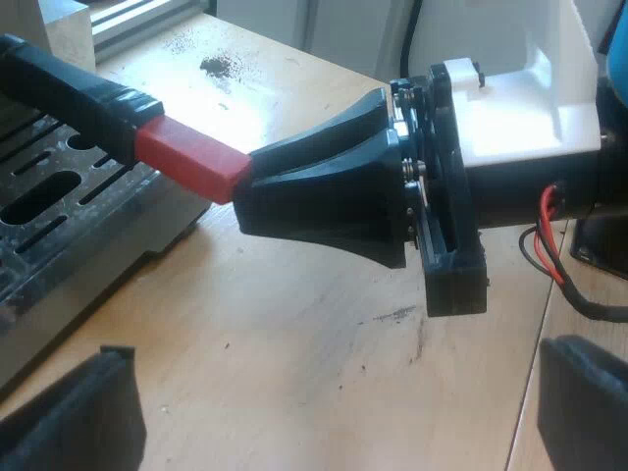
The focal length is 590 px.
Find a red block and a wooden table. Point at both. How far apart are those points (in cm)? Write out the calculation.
Red block: pixel (191, 162), depth ≈ 24.7 cm
Wooden table: pixel (294, 353), depth ≈ 37.1 cm
Gap in the image plane ≈ 10.8 cm
Depth gap = 37.1 − 24.7 = 12.4 cm
Distance = √(gap in the image plane² + depth gap²) = √(10.8² + 12.4²) = 16.4 cm
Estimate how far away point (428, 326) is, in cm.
40.7
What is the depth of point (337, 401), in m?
0.351
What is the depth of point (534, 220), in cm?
23.6
